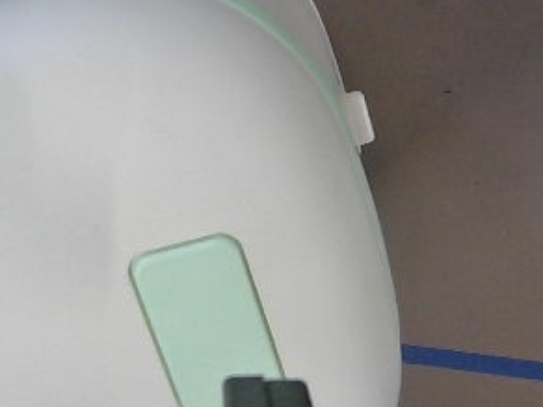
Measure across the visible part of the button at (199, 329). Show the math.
Physical size ≈ 2.6 cm
Edges: (155, 345), (262, 308)
Size in the image = √((262 − 155)² + (345 − 308)²) = 113 px
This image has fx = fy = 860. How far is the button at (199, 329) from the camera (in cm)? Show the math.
Depth = focal length × physical size / size in the image = 860 × 2.6 / 113 = 19.8 cm
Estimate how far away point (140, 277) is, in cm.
18.7
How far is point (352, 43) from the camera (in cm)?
35.2
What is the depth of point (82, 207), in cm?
18.4
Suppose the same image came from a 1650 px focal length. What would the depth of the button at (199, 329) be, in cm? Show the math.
Depth = focal length × physical size / size in the image = 1650 × 2.6 / 113 = 38.0 cm
